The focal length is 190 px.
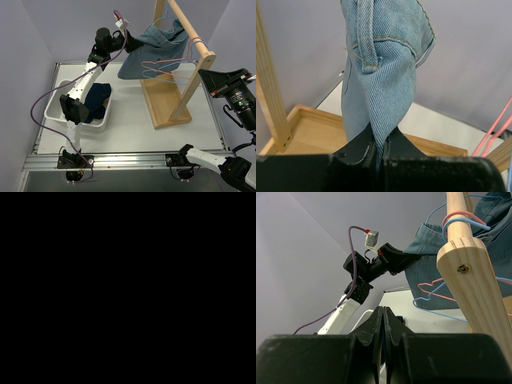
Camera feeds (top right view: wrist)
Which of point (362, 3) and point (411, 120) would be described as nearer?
point (362, 3)

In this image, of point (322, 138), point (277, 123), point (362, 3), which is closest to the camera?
point (362, 3)

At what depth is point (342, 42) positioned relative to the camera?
72.0 cm

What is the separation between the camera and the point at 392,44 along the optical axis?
118 millimetres

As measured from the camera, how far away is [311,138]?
0.573m

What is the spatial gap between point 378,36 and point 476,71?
0.635 meters

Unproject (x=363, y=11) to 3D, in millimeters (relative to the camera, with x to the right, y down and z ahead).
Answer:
(-13, -53, 119)

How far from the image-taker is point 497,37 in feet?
1.853

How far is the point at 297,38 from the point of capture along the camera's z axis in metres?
0.467

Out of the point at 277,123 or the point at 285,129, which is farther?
the point at 285,129

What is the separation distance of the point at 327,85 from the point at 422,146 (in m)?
0.427

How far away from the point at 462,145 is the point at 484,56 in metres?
0.324

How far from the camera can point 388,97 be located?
111 millimetres

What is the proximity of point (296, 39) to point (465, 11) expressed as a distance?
1.586ft

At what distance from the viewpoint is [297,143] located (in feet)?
1.809

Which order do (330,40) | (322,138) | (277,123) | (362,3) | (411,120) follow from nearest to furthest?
(362,3) → (277,123) → (322,138) → (330,40) → (411,120)

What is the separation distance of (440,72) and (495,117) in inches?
11.87

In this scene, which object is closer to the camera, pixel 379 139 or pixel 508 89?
pixel 379 139

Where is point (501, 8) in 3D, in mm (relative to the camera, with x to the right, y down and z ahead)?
(335, -249, 515)

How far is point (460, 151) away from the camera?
0.590 m

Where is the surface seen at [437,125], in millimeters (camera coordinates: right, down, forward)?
(210, 115, 719)

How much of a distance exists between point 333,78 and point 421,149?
0.442 metres

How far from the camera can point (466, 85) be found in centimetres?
70.5
